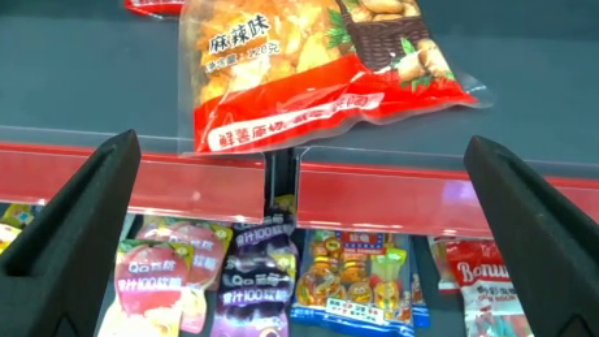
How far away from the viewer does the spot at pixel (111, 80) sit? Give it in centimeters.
29.3
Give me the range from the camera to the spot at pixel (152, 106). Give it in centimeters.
27.5
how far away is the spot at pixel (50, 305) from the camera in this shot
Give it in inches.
2.7
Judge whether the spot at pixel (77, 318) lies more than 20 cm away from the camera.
no
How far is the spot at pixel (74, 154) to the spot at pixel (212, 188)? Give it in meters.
0.091
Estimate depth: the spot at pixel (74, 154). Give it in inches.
10.0
